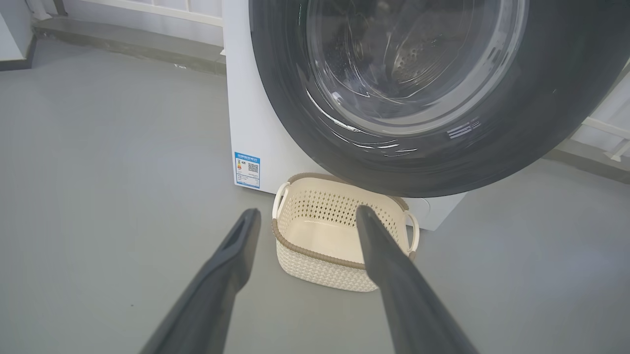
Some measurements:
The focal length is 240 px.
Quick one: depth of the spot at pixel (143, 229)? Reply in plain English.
The spot at pixel (143, 229) appears at a camera distance of 0.509 m.
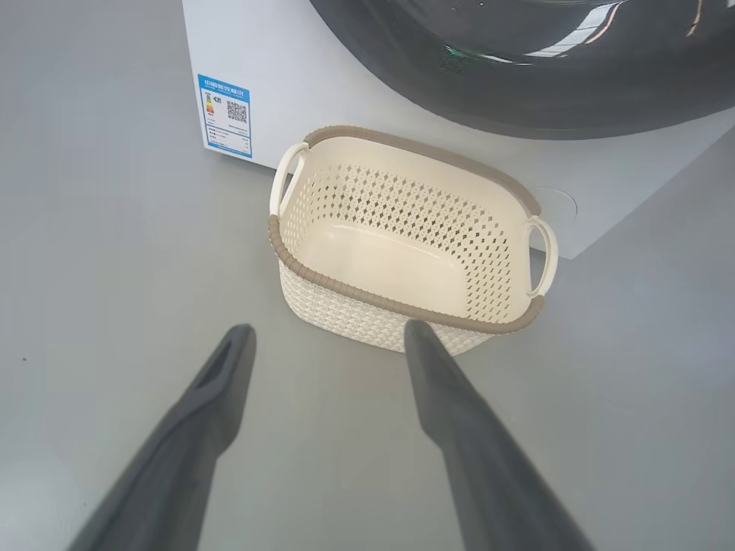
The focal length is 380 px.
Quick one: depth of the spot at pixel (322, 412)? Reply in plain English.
The spot at pixel (322, 412) appears at a camera distance of 0.376 m.
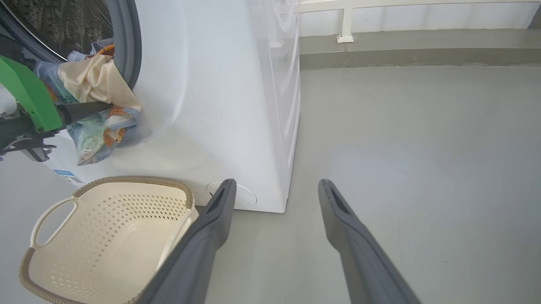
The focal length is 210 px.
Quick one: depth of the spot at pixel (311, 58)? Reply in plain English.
The spot at pixel (311, 58) appears at a camera distance of 0.855 m.
